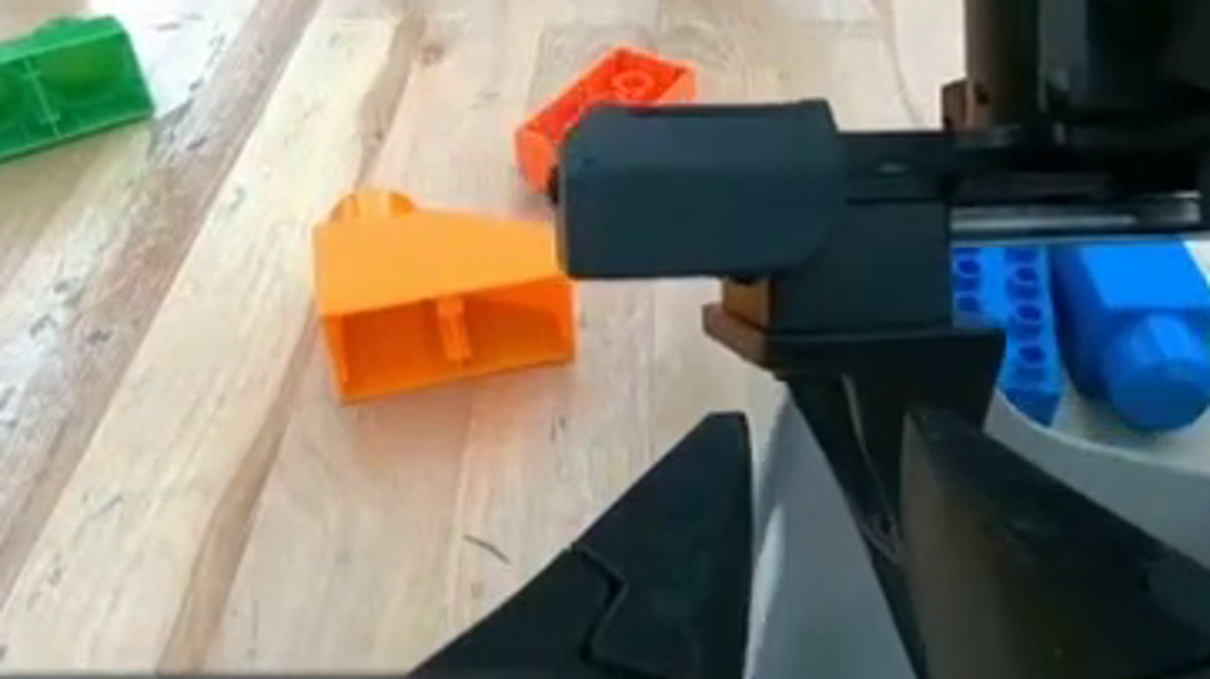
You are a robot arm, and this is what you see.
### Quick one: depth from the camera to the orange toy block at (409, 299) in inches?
10.5in.

